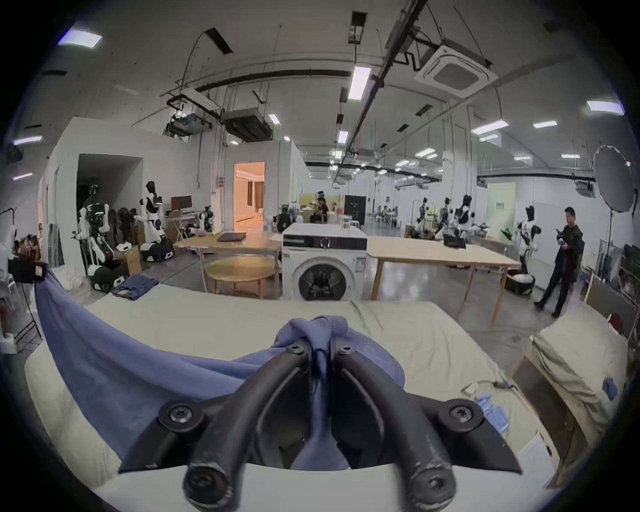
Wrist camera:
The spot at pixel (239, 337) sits 63.5 centimeters from the camera.
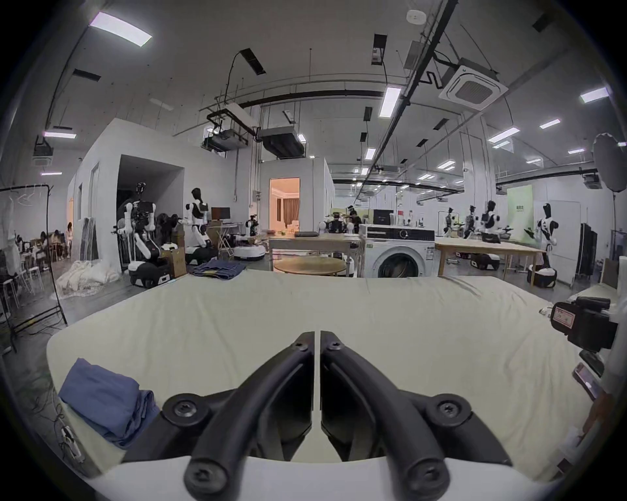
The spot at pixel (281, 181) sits 656.7 centimeters from the camera.
